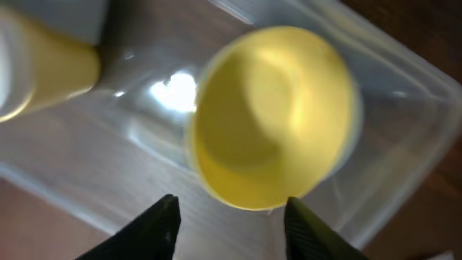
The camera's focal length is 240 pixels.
does the tool need to go right to center on the yellow bowl at (274,115)
A: Yes
B: No
-> A
How much further along its pointing direction must the tool tip go to reach the level of the yellow bowl at (274,115)?
A: 400 mm
B: 753 mm
C: 212 mm
D: 113 mm
-> D
